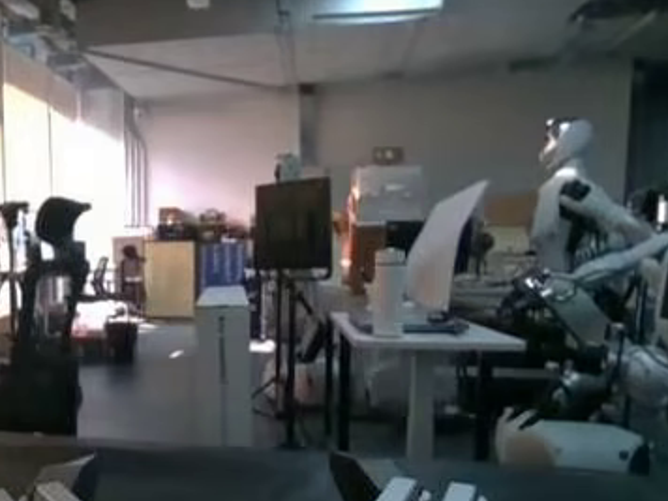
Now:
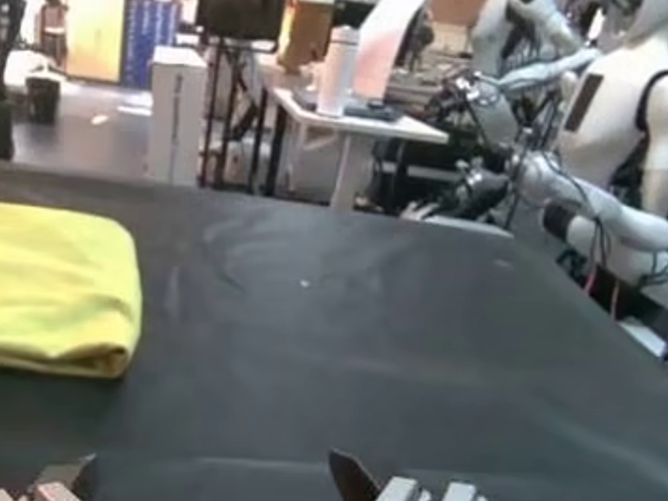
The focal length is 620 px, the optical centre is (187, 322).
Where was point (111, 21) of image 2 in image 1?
[184, 266]
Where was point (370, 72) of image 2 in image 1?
[432, 283]
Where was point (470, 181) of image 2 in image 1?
[566, 382]
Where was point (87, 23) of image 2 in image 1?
[162, 270]
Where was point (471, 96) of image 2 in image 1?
[545, 294]
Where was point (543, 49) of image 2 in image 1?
[611, 240]
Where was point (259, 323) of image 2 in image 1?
out of view
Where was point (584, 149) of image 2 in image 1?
out of view
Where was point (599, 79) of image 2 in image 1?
out of view
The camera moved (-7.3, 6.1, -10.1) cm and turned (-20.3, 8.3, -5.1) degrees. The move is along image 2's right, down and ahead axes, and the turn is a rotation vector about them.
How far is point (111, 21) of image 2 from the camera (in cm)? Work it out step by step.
Match in image 1: (184, 266)
Lens distortion: small
Without the rotation = (184, 266) rotated by (20.3, -8.3, 5.1) degrees = (104, 20)
Disparity in x = 104 - 111 = -7 px, too small to triangulate
Estimated depth ≈ 683.0 cm
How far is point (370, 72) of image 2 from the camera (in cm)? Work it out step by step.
Match in image 1: (432, 283)
Lens distortion: small
Without the rotation = (432, 283) rotated by (20.3, -8.3, 5.1) degrees = (361, 75)
Disparity in x = 361 - 370 = -9 px, too small to triangulate
Estimated depth ≈ 231.9 cm
